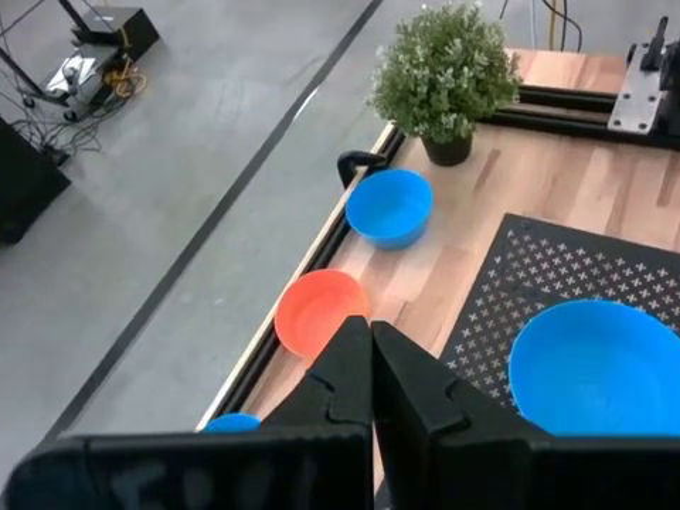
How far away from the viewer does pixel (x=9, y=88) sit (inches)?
approx. 118.2 in

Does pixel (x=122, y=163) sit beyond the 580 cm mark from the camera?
no

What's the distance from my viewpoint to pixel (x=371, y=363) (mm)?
approx. 82 mm

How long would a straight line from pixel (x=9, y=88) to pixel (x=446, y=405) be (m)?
approx. 3.854 m

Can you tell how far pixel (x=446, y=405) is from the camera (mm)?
approx. 66 mm

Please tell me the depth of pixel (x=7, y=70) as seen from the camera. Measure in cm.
approx. 309.1 cm

